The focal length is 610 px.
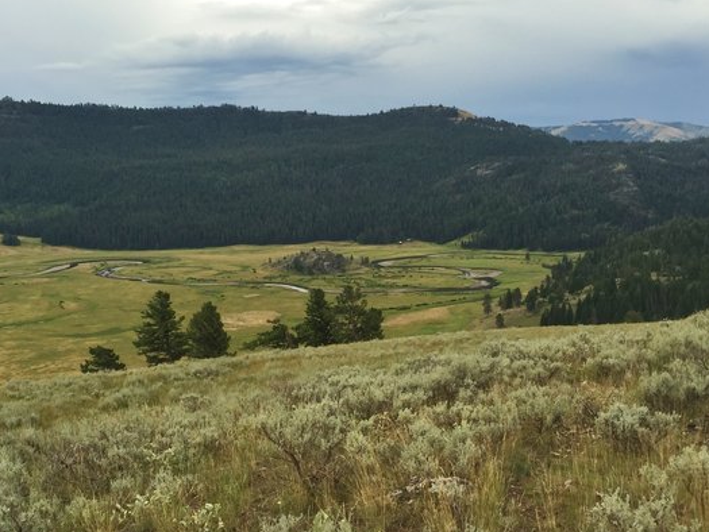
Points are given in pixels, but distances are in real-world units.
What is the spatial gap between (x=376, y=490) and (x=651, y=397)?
17.4 ft

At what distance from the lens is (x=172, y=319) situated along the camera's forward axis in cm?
7254

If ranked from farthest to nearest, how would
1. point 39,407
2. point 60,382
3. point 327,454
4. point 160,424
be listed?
point 60,382
point 39,407
point 160,424
point 327,454

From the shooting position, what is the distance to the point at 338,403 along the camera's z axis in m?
12.1

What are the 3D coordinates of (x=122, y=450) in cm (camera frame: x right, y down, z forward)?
(-386, 308, 970)

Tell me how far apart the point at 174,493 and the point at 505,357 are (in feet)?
32.9

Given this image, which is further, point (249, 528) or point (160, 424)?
point (160, 424)

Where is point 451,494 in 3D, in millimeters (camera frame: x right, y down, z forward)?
(1041, 2486, 6514)

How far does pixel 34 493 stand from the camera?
7626mm

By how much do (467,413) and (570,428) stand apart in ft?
5.17

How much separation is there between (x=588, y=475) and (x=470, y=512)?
5.67 ft

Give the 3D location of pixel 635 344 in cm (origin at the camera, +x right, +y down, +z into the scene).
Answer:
(691, 201, 1549)

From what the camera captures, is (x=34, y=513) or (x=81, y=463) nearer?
(x=34, y=513)

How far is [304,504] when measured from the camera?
7.10 meters

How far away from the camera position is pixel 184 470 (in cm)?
902

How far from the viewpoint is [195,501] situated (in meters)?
7.63

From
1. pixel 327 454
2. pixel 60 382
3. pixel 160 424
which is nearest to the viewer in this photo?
pixel 327 454

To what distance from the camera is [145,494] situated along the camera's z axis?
307 inches

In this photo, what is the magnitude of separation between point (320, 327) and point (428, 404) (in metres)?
60.0

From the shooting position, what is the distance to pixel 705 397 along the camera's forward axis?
9789 mm

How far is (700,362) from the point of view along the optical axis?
11426mm

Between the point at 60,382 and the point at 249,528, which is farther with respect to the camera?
the point at 60,382

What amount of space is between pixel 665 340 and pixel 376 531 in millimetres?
10539
